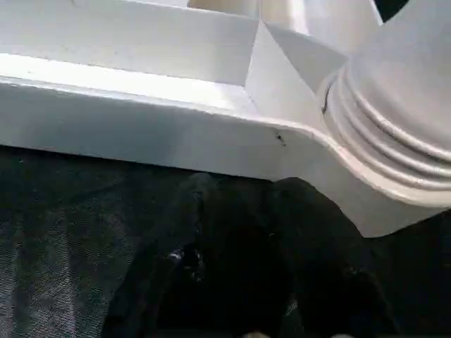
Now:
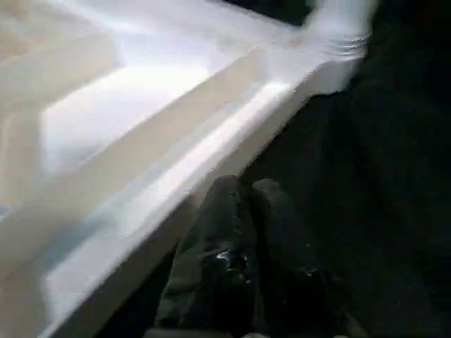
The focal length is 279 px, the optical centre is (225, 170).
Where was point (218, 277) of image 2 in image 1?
on the gripper
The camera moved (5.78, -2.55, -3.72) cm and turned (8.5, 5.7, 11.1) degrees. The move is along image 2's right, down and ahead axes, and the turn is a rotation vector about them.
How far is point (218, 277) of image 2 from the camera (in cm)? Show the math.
Same point in image 1: it moves with the camera, so can't triangulate
Estimated depth ≈ 7.3 cm
